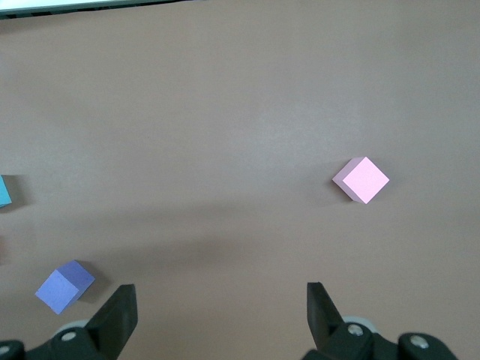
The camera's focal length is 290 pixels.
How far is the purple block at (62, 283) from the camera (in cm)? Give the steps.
True span ≈ 6.6 cm
Endpoints: (52, 274), (78, 298)
Apparent span = √((78 - 52)² + (298 - 274)²) = 35 px
Distance from the camera = focal length · true span / apparent span = 290 · 6.6 / 35 = 54.7 cm
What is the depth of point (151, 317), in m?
0.592
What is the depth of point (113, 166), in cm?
58.1
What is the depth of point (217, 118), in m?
0.573
